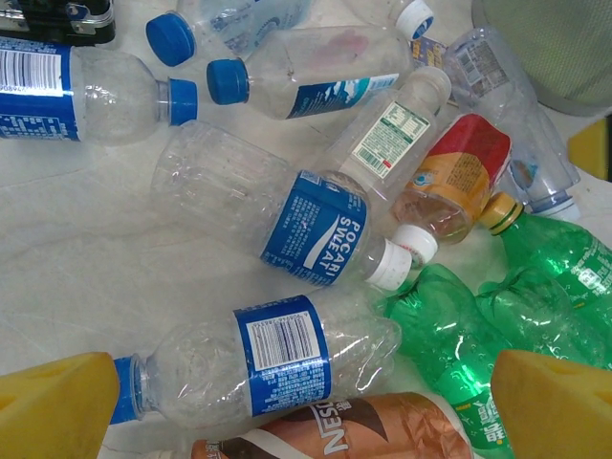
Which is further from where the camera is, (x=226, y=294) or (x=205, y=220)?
(x=226, y=294)

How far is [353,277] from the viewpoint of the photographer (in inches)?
9.03

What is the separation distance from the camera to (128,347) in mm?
214

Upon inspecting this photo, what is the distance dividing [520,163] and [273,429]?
28.4 centimetres

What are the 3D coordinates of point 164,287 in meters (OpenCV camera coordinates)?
(-0.084, 0.035, 0.232)

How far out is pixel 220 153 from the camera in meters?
0.210

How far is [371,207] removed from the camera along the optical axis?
0.767ft

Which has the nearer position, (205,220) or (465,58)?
(205,220)

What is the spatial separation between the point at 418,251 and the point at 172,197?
0.514ft

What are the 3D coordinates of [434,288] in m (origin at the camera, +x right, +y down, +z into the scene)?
(0.083, 0.036, 0.232)

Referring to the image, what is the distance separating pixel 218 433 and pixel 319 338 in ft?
0.277

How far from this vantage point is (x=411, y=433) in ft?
0.601

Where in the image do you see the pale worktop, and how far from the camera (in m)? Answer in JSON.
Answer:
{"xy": [86, 259], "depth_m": 0.226}

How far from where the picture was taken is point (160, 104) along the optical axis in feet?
0.791

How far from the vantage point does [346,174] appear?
234 mm

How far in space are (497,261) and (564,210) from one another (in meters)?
0.069

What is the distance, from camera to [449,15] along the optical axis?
17.08 inches

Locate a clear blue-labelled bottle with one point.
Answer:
(258, 368)

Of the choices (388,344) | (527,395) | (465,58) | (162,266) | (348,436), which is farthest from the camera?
(465,58)
